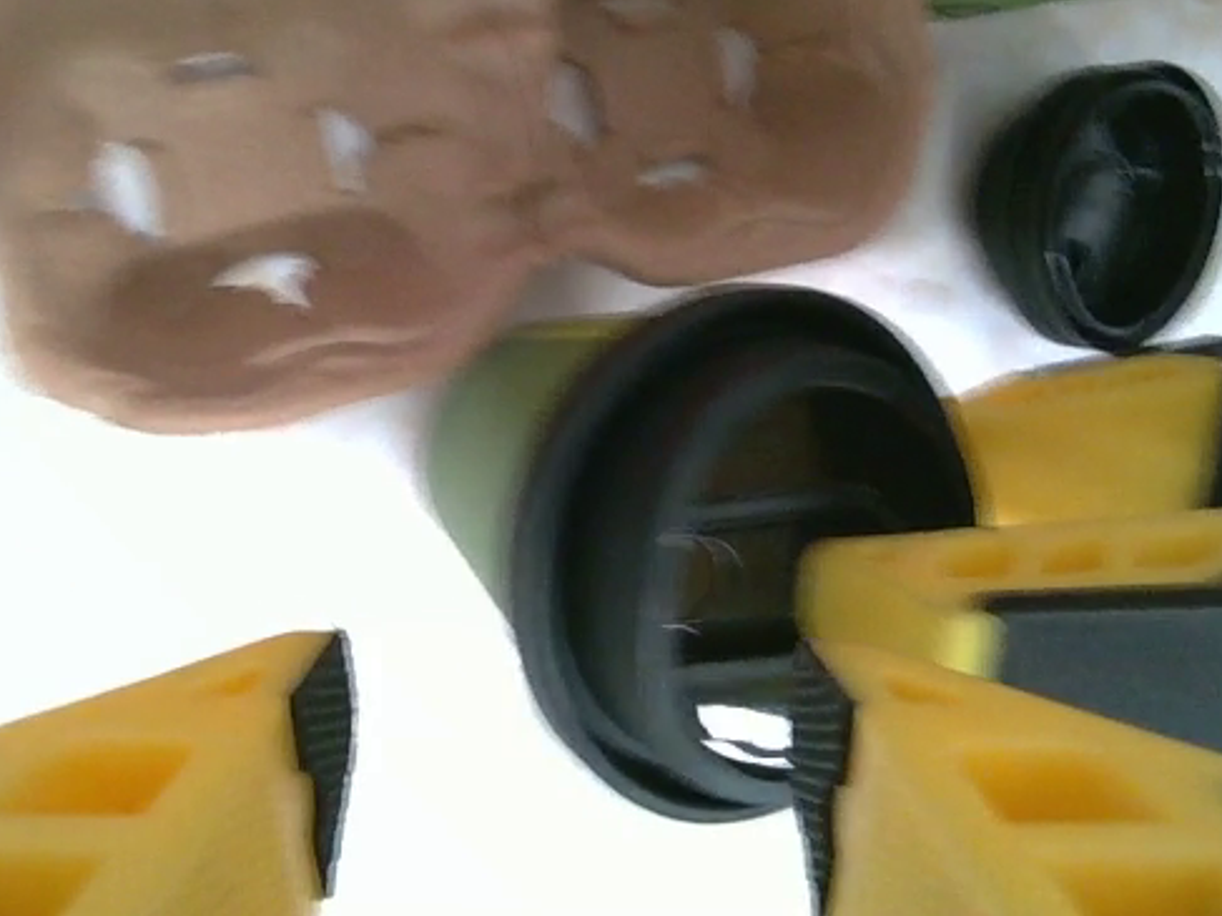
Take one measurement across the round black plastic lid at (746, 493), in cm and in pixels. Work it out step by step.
Physical size ≈ 8.4 cm
Endpoints: (577, 752), (864, 313)
Size in the image = √((864 - 577)² + (752 - 313)²) = 524 px
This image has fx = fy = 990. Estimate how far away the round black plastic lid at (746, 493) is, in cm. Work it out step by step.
Depth = focal length × physical size / size in the image = 990 × 8.4 / 524 = 15.9 cm
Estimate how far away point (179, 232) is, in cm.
22.1
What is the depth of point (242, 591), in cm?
23.4
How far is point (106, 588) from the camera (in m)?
0.222
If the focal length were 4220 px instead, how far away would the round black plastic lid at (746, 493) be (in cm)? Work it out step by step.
Depth = focal length × physical size / size in the image = 4220 × 8.4 / 524 = 67.6 cm
